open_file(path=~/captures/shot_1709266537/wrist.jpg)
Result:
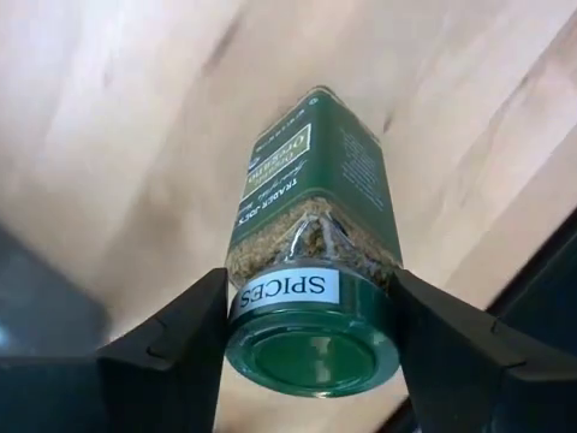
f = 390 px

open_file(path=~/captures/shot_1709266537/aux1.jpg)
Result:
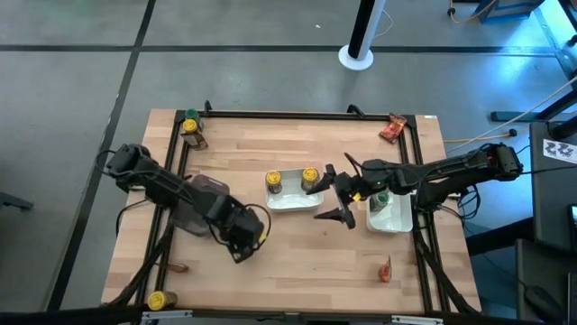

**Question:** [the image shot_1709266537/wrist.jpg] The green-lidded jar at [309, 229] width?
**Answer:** 5.1cm

